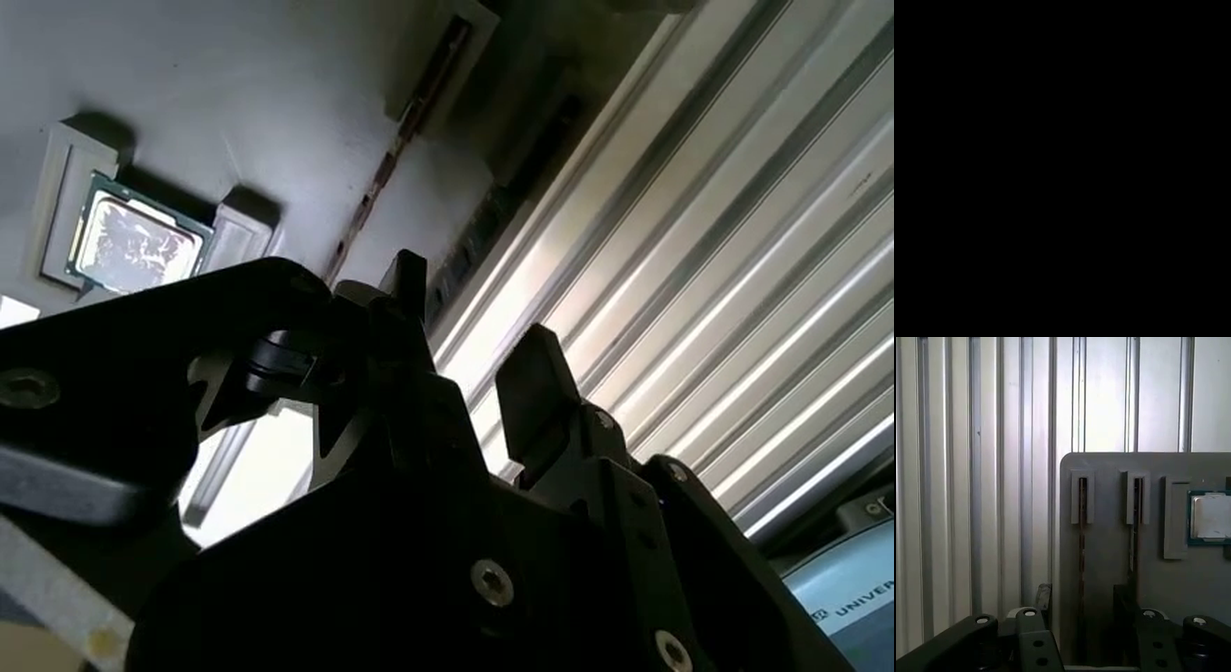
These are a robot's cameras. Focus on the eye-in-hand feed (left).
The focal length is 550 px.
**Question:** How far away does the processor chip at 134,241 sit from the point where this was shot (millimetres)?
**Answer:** 170

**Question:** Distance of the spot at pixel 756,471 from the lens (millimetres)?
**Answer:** 268

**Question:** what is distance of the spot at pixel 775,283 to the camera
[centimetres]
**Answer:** 21.4

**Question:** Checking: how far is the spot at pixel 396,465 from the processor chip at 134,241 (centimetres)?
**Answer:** 13.6

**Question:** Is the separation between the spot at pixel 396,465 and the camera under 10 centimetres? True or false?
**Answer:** True

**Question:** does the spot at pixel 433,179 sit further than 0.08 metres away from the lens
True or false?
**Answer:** True

